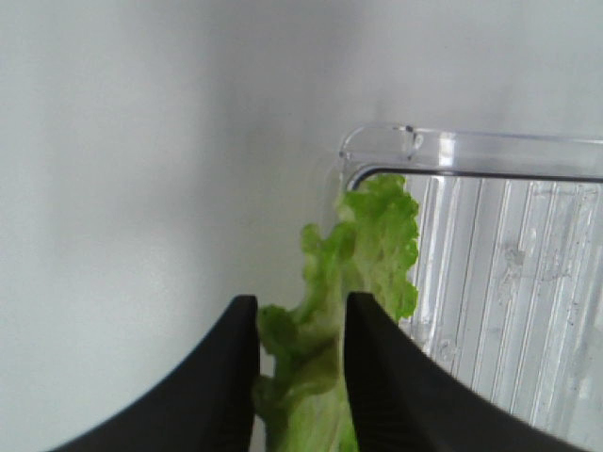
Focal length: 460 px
Prompt: Pick the farther one: the surface at x=337, y=103 or the lettuce at x=363, y=253.
Response: the surface at x=337, y=103

Prompt: Compute the depth of the surface at x=227, y=236 in camera coordinates.
Response: 17.9 centimeters

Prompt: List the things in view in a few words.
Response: Green lettuce, clear plastic tray, black gripper fingers, pale surface

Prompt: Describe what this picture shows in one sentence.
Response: Two black gripper fingers are around a piece of frilly green lettuce at the edge of a clear plastic tray on a pale grey surface.

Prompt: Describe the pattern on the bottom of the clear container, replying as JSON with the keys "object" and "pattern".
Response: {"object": "clear plastic tray", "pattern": "parallel straight ridges"}

Prompt: How far back from the lens is the surface at x=171, y=320?
Response: 18.3 centimeters

Prompt: So how far away from us is the surface at x=417, y=298 in this picture?
Response: 20.0 centimeters

